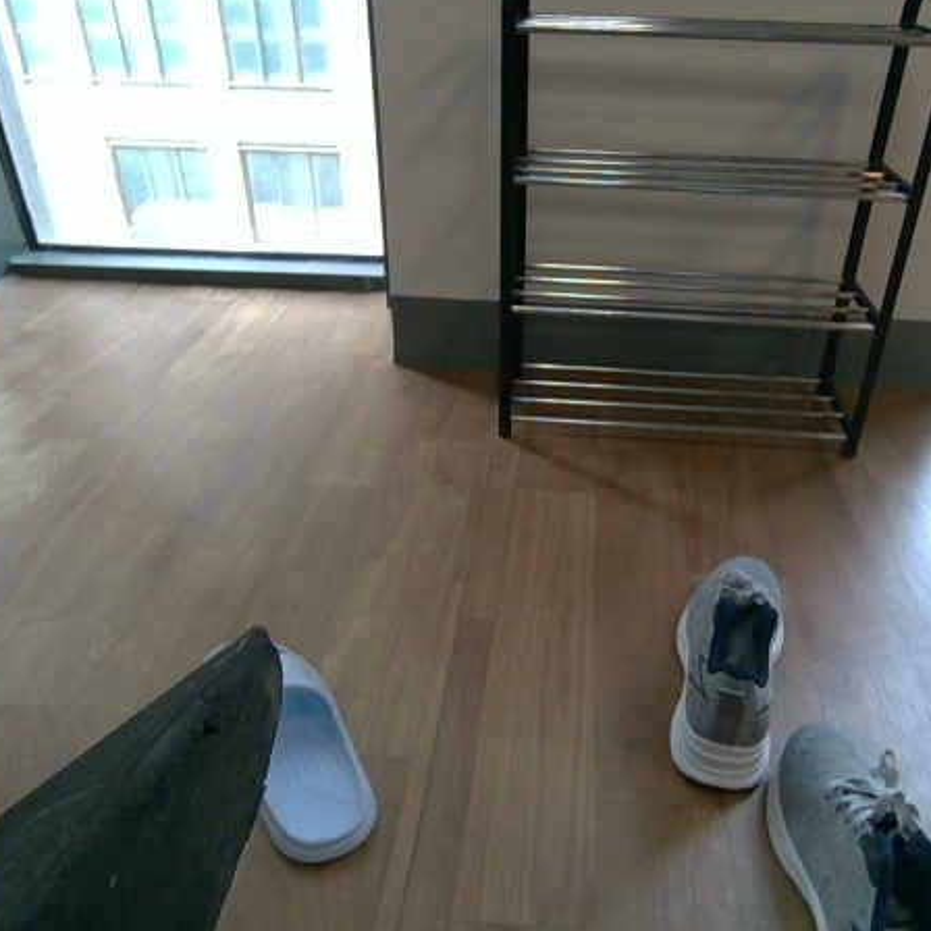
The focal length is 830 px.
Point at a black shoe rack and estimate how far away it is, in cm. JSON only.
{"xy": [672, 408], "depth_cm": 124.4}
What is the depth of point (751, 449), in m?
1.137
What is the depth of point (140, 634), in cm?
80.9
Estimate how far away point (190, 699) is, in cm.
8.3
